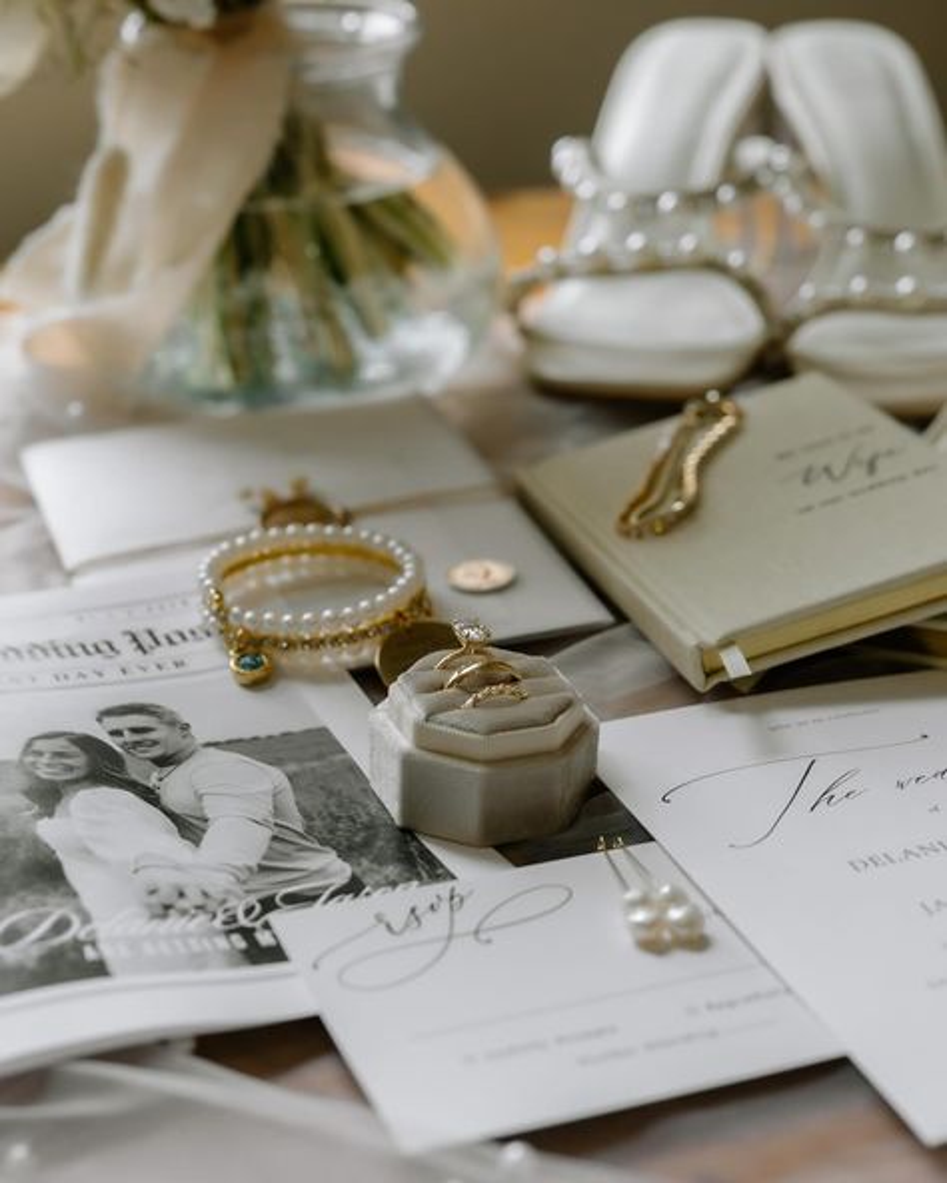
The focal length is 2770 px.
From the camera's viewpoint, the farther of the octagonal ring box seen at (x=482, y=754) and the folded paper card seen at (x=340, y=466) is the folded paper card.
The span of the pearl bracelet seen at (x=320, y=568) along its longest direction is 6.1 centimeters.
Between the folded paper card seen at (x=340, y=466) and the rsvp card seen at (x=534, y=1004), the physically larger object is the folded paper card.
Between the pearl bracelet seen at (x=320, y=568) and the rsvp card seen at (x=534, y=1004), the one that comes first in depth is the rsvp card.
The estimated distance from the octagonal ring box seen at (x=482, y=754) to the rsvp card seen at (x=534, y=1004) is 6.8 centimeters.
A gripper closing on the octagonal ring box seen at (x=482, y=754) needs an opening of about 5.4 centimeters.
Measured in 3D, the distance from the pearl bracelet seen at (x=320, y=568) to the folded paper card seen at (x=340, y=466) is 8.2 centimeters.
